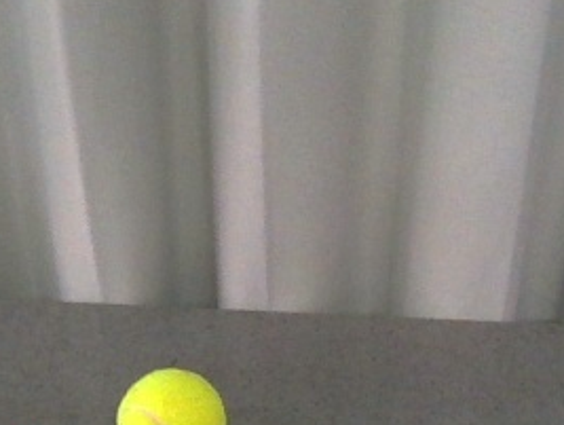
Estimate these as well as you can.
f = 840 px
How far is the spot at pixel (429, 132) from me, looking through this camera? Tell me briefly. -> Estimated at 66.2 centimetres.
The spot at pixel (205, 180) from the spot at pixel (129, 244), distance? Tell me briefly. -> It comes to 8.6 centimetres.
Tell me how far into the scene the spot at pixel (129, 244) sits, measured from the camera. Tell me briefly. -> 71.6 centimetres or so.
